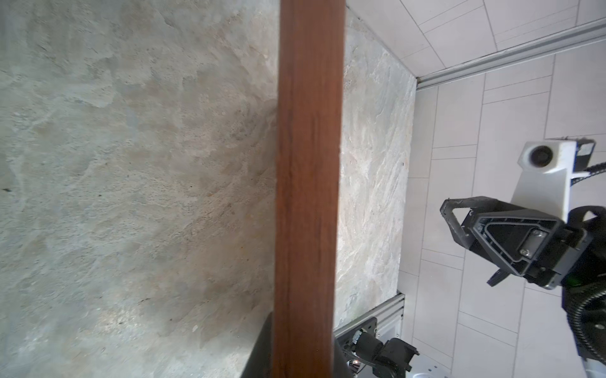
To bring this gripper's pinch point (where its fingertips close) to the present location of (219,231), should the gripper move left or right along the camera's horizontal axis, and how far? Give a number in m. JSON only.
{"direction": "left", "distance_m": 0.112}

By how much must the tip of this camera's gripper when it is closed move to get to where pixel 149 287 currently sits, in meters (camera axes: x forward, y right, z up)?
(0.175, -0.183, -0.054)

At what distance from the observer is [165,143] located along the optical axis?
267 mm

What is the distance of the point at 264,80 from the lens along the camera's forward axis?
0.348 metres

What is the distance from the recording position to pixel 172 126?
0.270 metres

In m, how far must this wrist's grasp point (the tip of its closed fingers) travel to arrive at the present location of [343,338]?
0.564

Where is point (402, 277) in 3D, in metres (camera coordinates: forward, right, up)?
(0.794, 0.411, -0.277)

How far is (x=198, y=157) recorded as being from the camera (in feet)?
0.958

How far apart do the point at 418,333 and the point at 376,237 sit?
1.345ft

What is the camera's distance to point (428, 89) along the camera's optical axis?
735mm

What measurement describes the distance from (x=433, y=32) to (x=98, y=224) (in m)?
0.780

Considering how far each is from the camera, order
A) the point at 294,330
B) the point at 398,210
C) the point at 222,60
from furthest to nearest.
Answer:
the point at 398,210
the point at 222,60
the point at 294,330

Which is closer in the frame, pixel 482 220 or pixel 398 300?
pixel 482 220

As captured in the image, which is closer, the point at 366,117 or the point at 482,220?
the point at 482,220

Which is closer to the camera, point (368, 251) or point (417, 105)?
point (368, 251)

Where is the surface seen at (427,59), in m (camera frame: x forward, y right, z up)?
(0.631, 0.402, 0.393)

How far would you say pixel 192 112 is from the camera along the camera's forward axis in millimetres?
283

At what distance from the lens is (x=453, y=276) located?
68.0 cm

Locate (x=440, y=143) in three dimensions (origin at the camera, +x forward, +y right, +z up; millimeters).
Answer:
(708, 495, 174)

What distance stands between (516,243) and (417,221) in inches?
22.79

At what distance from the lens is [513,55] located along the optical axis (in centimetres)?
57.6

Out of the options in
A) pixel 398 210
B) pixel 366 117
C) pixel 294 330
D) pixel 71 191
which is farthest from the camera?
pixel 398 210

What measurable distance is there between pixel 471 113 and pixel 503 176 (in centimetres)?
19.9

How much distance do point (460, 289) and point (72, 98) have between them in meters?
0.950

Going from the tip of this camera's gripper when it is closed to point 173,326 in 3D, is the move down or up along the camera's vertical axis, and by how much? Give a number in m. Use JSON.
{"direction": "down", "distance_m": 0.112}

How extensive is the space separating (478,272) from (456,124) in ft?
1.428

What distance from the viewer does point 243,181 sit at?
0.338 meters
